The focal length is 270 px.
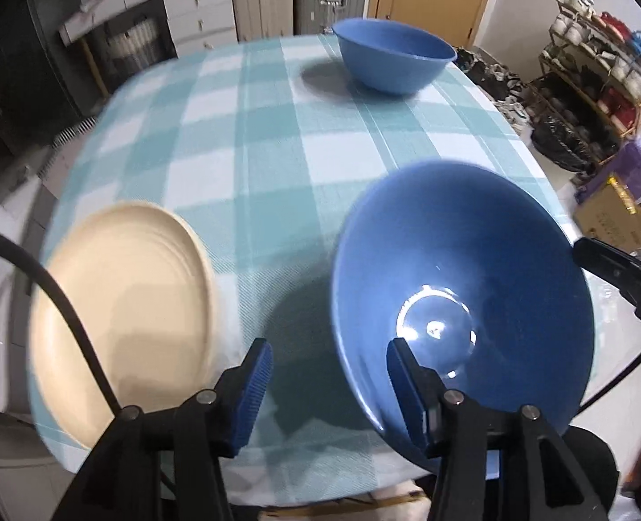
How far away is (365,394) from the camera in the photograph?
0.304ft

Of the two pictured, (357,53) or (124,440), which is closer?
(124,440)

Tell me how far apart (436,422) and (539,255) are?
0.499 ft

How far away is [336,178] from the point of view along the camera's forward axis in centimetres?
25.2

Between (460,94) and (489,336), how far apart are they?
0.394 m

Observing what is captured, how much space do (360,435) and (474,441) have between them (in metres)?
0.134

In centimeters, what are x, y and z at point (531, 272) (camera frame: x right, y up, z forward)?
(14.9, -0.7, 15.2)

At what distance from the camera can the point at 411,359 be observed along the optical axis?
0.091 m

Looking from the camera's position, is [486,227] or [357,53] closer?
[486,227]

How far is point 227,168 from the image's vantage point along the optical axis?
25.7 cm

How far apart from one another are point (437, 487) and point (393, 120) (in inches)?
13.65

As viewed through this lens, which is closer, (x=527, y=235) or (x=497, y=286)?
(x=527, y=235)

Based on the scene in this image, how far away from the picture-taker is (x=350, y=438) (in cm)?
16.0

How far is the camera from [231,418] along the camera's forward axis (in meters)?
0.067

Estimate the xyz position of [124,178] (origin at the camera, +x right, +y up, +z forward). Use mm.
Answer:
(-234, 100, 255)

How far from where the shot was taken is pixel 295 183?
0.248 m

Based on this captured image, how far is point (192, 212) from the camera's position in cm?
23.3

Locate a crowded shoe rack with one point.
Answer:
[598,75]
